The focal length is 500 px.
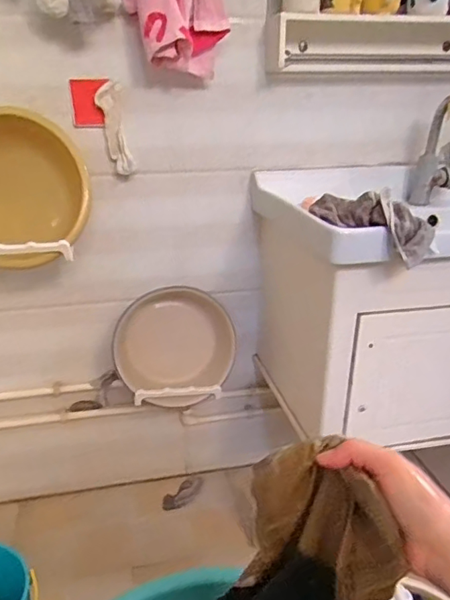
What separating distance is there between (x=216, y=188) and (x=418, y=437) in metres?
0.718

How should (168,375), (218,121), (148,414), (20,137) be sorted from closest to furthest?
(20,137) < (218,121) < (168,375) < (148,414)

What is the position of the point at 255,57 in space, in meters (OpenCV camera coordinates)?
(0.065, -0.512, 1.131)

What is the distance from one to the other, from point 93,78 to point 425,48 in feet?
2.442

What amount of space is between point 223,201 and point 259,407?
1.943 ft

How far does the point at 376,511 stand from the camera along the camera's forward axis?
330 mm

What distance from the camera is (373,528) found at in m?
0.331

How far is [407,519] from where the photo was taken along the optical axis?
0.331 m

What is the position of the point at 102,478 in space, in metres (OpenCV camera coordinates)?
(-0.378, 0.551, 1.495)

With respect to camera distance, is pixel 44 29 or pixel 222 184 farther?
pixel 222 184

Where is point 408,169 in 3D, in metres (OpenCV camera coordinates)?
(0.439, -0.309, 1.247)

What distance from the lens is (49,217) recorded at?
3.679ft

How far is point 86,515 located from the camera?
1.443m

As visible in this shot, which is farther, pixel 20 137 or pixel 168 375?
pixel 168 375

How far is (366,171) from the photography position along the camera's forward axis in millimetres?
1204

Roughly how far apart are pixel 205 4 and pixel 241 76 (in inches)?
6.65

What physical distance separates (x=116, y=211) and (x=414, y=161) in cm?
72.6

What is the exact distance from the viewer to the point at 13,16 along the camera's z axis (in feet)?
3.408

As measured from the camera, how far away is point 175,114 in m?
1.143

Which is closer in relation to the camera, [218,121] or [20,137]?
[20,137]

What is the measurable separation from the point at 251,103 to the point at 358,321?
22.44 inches

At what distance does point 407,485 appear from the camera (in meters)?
0.334

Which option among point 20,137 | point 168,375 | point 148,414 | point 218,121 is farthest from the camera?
point 148,414
